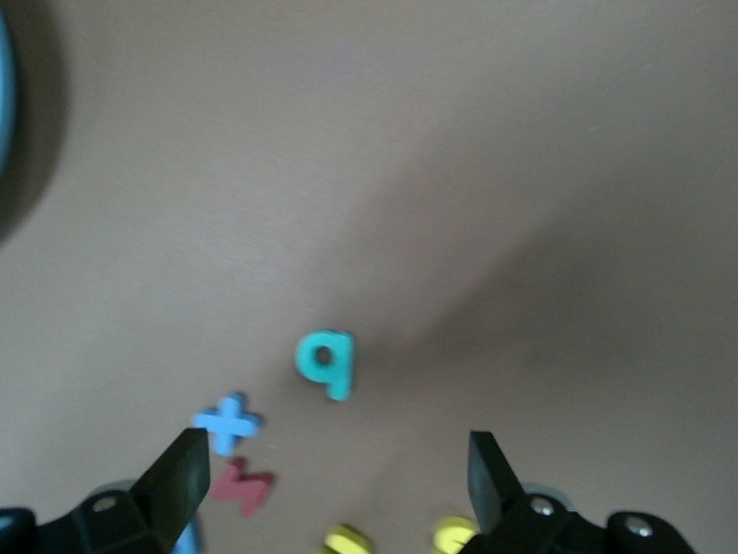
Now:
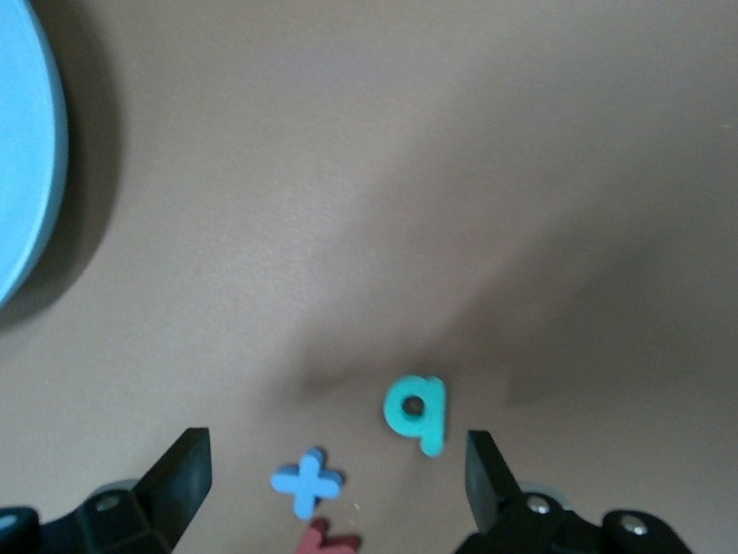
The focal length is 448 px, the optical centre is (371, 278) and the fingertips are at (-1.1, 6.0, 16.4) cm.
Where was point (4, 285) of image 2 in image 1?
out of view
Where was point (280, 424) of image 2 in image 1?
[205, 370]
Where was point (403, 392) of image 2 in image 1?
[315, 343]
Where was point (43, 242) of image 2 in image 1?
out of view
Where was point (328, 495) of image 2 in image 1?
[246, 435]
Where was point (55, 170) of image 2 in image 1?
[2, 141]
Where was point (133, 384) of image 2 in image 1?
[68, 329]
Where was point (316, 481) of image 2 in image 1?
[236, 422]
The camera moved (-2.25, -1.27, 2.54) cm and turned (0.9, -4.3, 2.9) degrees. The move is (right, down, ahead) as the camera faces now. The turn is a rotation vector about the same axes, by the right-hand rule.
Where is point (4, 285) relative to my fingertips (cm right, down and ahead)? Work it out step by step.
In image 1: out of view, so can't triangulate
Depth ~ 17.6 cm
Right of the camera ~ -14.7 cm
Down from the camera ~ 0.3 cm
Offset = (right, down, depth) - fingertips = (-14.7, 0.3, 17.6) - (-1.1, 6.0, 16.4) = (-13.6, -5.7, 1.2) cm
Would closing now pinch that exact spot? no
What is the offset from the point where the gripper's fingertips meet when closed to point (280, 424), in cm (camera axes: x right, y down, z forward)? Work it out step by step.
In image 1: (205, 370)
Lens distortion: small
Corrected for the turn = (205, 370) rotated by (-0.9, 4.3, -2.9) degrees = (247, 382)
Parallax in y = 382 - 424 = -42 px
Pixels from centre = 382 - 278 = 104 px
Depth = (focal length * move down - pixels from centre * move ahead) / parallax = (448 * (-1.27) - 104 * 2.54) / (-42) = (-568.96 - 264.16) / (-42) = -833.12 / (-42) = 19.8 cm
Right of the camera = (x - centre x) * depth / focal length = (280 - 371) * 19.8 / 448 = -4.0 cm
Down from the camera = (y - centre y) * depth / focal length = (424 - 278) * 19.8 / 448 = 6.5 cm
Offset = (right, down, depth) - fingertips = (-4.0, 6.5, 19.8) - (-1.1, 6.0, 16.4) = (-2.9, 0.5, 3.4) cm
Would closing now pinch that exact spot? no
